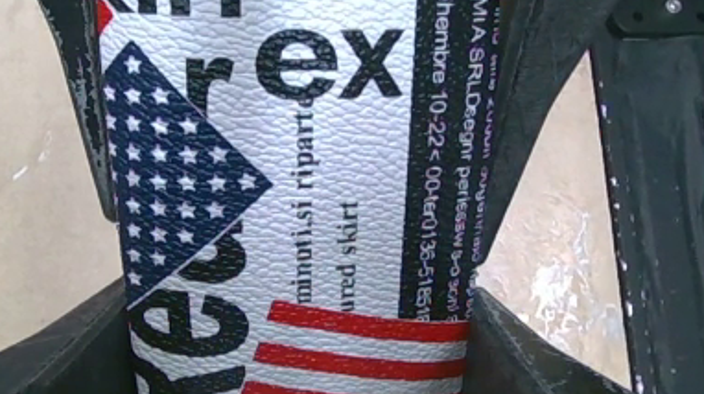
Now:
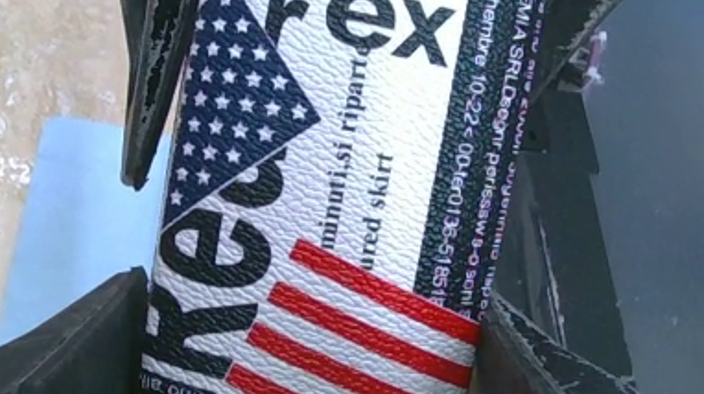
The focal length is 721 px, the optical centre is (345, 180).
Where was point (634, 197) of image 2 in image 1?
out of view
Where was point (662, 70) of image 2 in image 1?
out of view
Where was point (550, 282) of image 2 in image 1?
out of view
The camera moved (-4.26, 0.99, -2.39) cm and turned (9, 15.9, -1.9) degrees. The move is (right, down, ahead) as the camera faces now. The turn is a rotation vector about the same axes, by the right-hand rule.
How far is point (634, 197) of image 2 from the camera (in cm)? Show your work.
In image 1: out of view, so can't triangulate
Depth ≈ 52.2 cm
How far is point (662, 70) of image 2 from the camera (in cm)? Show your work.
In image 1: out of view, so can't triangulate
Depth ≈ 58.6 cm
